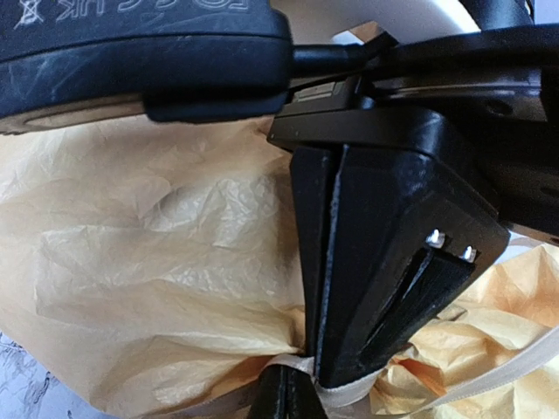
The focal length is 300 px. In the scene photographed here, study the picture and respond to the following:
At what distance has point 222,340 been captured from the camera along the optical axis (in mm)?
83

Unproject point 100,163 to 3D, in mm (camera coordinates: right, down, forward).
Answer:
(-68, -19, 94)

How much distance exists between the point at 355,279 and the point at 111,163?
3.67 inches

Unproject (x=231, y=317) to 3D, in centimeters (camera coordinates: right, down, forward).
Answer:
(-1.7, 3.3, 9.0)

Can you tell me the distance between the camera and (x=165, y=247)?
94 mm

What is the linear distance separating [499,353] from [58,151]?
0.182 m

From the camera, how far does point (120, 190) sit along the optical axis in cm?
9.3

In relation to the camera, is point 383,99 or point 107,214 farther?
point 107,214

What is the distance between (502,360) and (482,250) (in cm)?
4.8

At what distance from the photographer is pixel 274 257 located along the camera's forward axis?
0.350ft

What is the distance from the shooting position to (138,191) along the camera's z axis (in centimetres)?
9.5

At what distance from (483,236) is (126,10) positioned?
8.9 centimetres

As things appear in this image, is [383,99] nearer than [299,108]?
Yes

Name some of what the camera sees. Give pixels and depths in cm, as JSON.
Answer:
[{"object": "tan-yellow paper", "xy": [157, 262], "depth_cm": 9.1}, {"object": "ribbon", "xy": [298, 361], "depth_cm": 8.3}]

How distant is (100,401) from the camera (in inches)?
3.02

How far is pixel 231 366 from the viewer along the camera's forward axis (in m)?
0.087

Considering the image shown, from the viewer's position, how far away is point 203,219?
103 mm

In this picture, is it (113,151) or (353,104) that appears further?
(113,151)
